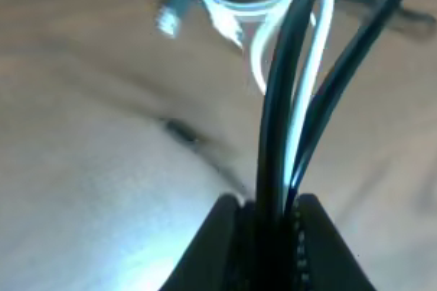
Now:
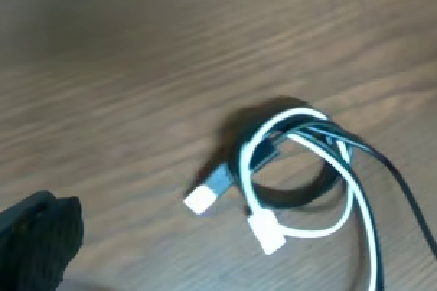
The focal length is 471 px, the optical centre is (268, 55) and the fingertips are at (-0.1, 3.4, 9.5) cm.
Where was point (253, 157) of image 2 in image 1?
out of view
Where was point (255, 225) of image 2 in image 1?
[214, 19]
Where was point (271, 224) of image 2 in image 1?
[226, 12]
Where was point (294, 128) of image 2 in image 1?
out of view
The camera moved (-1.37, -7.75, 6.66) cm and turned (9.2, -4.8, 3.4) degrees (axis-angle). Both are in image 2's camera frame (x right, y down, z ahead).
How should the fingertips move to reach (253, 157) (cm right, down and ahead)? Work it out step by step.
Same point in image 1: out of view, so can't triangulate
Estimated depth ≈ 28.7 cm
Right of the camera = (x − centre x) × depth / focal length = (253 − 268) × 28.7 / 471 = -0.9 cm
Down from the camera = (y − centre y) × depth / focal length = (157 − 55) × 28.7 / 471 = 6.2 cm
Offset = (right, down, depth) − fingertips = (-0.9, 6.2, 28.7) − (-0.1, 3.4, 9.5) = (-0.8, 2.8, 19.2) cm
Between the fingers? no
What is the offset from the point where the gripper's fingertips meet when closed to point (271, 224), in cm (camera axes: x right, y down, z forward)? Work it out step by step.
Same point in image 1: (226, 12)
Lens distortion: small
Corrected for the turn = (226, 12) rotated by (-9.2, 4.8, -3.4) degrees = (265, 89)
Disparity in y = 89 − 224 = -135 px
Pixels from centre = 89 − 55 = 34 px
Depth = (focal length × move down − pixels from centre × move ahead) / disparity = (471 × (-7.75) − 34 × 6.66) / (-135) = (-3650.25 − 226.44) / (-135) = -3876.69 / (-135) = 28.7 cm
Right of the camera = (x − centre x) × depth / focal length = (271 − 268) × 28.7 / 471 = 0.2 cm
Down from the camera = (y − centre y) × depth / focal length = (224 − 55) × 28.7 / 471 = 10.3 cm
Offset = (right, down, depth) − fingertips = (0.2, 10.3, 28.7) − (-0.1, 3.4, 9.5) = (0.3, 6.9, 19.2) cm
Between the fingers? no
